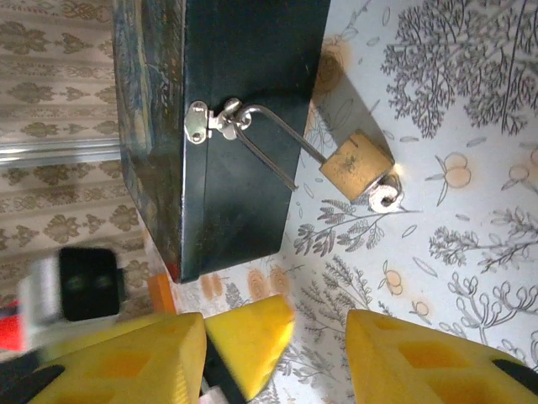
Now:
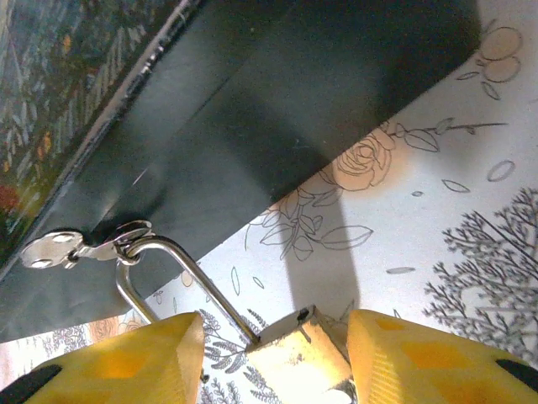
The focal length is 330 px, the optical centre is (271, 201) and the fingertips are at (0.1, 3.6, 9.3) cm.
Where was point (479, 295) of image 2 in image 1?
[412, 85]
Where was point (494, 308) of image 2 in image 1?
[421, 85]
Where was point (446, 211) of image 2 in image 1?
[376, 57]
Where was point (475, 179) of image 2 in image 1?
[378, 31]
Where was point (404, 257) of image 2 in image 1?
[372, 97]
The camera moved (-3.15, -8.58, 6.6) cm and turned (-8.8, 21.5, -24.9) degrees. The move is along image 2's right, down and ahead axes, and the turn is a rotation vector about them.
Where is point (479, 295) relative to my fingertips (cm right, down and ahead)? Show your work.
Same point in image 1: (412, 85)
Lens distortion: small
Without the rotation = (412, 85) rotated by (8.8, -21.5, 24.9) degrees = (331, 84)
Parallax in y = 84 - 295 = -211 px
Pixels from centre = 84 - 201 = -117 px
Depth = (focal length × move down - pixels from centre × move ahead) / parallax = (330 × (-8.58) - (-117) × 6.6) / (-211) = (-2831.4 - (-772.2)) / (-211) = -2059.2 / (-211) = 9.8 cm
Right of the camera ≈ 6.3 cm
Down from the camera ≈ 2.8 cm
Offset = (right, down, depth) - fingertips = (6.3, 2.8, 9.8) - (0.1, 3.6, 9.3) = (6.2, -0.8, 0.5) cm
Between the fingers? no
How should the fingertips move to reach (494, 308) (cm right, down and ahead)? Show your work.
Same point in image 1: (421, 85)
Lens distortion: small
Without the rotation = (421, 85) rotated by (8.8, -21.5, 24.9) degrees = (337, 88)
Parallax in y = 88 - 308 = -220 px
Pixels from centre = 88 - 201 = -113 px
Depth = (focal length × move down - pixels from centre × move ahead) / parallax = (330 × (-8.58) - (-113) × 6.6) / (-220) = (-2831.4 - (-745.8)) / (-220) = -2085.6 / (-220) = 9.5 cm
Right of the camera = (x - centre x) × depth / focal length = (494 - 271) × 9.5 / 330 = 6.4 cm
Down from the camera = (y - centre y) × depth / focal length = (308 - 201) × 9.5 / 330 = 3.1 cm
Offset = (right, down, depth) - fingertips = (6.4, 3.1, 9.5) - (0.1, 3.6, 9.3) = (6.3, -0.5, 0.2) cm
Between the fingers? no
